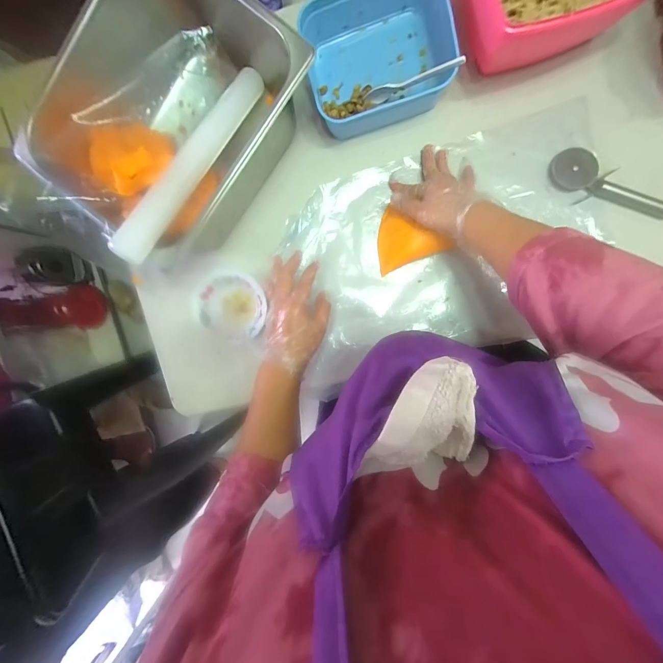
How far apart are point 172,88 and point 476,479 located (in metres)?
0.62

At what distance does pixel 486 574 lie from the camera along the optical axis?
133 millimetres

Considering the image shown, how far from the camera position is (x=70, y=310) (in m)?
1.29

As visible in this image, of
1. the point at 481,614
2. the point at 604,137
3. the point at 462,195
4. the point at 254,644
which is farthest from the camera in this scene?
the point at 604,137

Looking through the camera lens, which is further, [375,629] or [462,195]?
[462,195]

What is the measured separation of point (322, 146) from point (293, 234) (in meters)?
0.15

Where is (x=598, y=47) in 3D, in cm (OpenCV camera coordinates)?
(37.8, -40.1, 43.3)

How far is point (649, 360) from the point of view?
0.21 m

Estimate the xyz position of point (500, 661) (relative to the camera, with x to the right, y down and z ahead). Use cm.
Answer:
(6.2, 12.1, 11.3)

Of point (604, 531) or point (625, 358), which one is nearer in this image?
point (604, 531)

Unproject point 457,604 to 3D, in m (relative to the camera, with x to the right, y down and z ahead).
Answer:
(0.053, 0.115, 0.130)

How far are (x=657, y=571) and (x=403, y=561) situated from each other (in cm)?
9.6

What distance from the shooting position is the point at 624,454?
0.15 m

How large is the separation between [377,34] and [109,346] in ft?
4.66

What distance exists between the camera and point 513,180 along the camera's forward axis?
46.8 cm

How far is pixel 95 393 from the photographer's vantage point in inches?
26.81

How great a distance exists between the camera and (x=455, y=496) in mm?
173

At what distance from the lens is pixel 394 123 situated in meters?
0.48

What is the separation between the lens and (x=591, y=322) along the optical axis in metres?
0.26

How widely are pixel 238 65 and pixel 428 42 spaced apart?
287 millimetres

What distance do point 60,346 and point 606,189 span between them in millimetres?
1626

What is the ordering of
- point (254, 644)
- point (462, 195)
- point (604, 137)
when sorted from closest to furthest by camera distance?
point (254, 644), point (462, 195), point (604, 137)

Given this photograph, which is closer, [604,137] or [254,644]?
[254,644]
